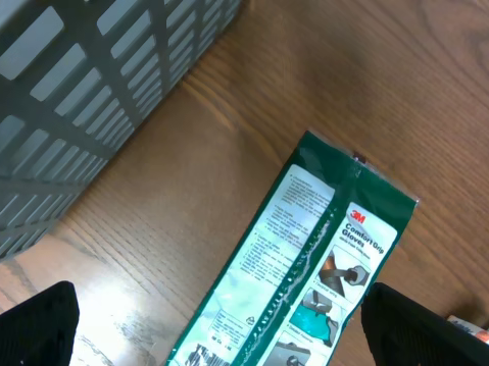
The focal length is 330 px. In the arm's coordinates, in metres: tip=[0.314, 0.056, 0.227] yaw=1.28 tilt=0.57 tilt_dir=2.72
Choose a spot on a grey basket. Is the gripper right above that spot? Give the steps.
Grey basket: pixel (35, 97)
Going straight down, the gripper lands at: (197, 244)
Gap right in the picture ≈ -0.066 m
Gap up in the picture ≈ 0.069 m
Picture right, in the arm's axes = (cos(yaw), sin(yaw)) = (cos(1.28), sin(1.28)) = (0.287, 0.958)
Picture up, in the arm's axes = (-sin(yaw), cos(yaw)) = (-0.958, 0.287)
Move = gap right × picture right + gap up × picture up = -0.066 × (0.287, 0.958) + 0.069 × (-0.958, 0.287) = (-0.085, -0.043) m
Goal = tip + move = (0.314, 0.056) + (-0.085, -0.043) = (0.229, 0.013) m
Length of the move = √((-0.085)² + (-0.043)²) = 0.095 m
Lined up (within 0.02 m)? 0.095 ≥ 0.02, so no
